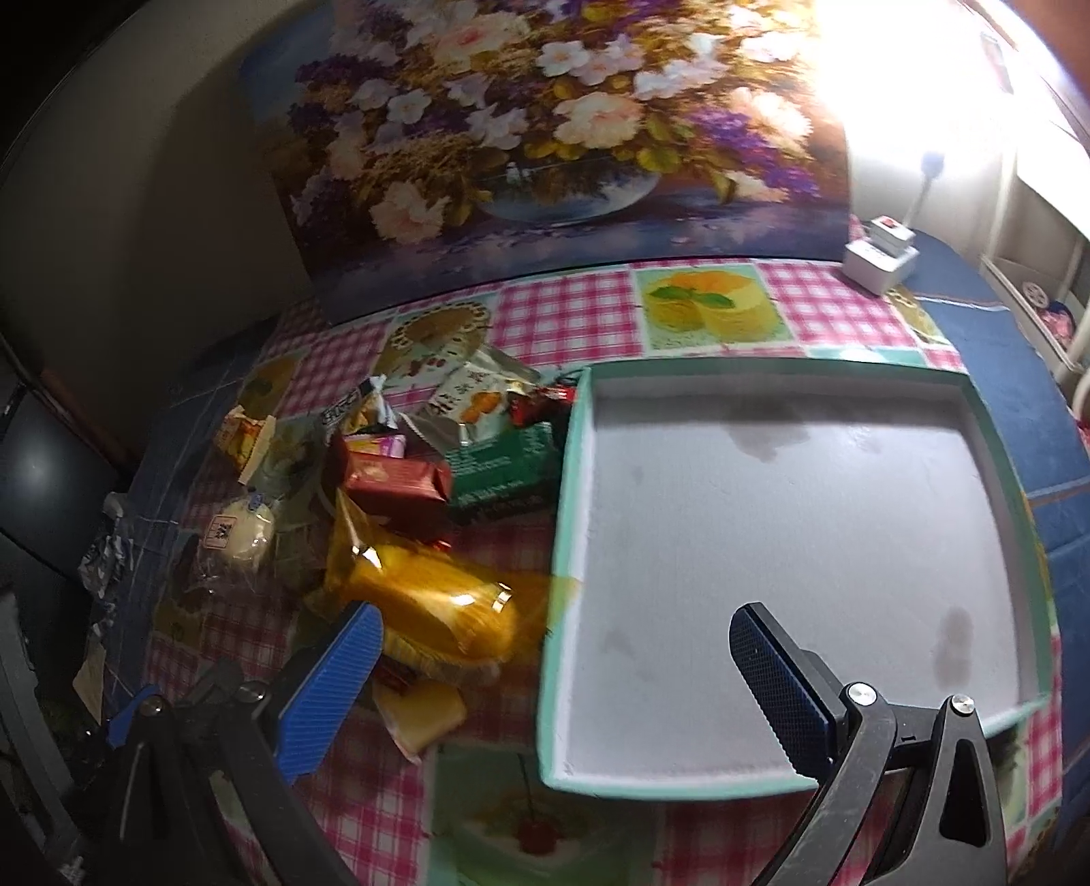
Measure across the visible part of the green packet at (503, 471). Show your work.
True span ≈ 4.7 cm
Opposite edges: (495, 437), (513, 514)
Apparent span = sqrt((513 - 495)^2 + (514 - 437)^2) = 79 px
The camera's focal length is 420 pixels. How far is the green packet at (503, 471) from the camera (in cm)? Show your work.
Distance from the camera = focal length * true span / apparent span = 420 * 4.7 / 79 = 25.0 cm
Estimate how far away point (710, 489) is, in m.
0.223
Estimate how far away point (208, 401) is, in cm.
46.3
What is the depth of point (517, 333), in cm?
33.4
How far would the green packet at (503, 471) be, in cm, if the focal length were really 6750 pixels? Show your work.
Distance from the camera = focal length * true span / apparent span = 6750 * 4.7 / 79 = 401.6 cm
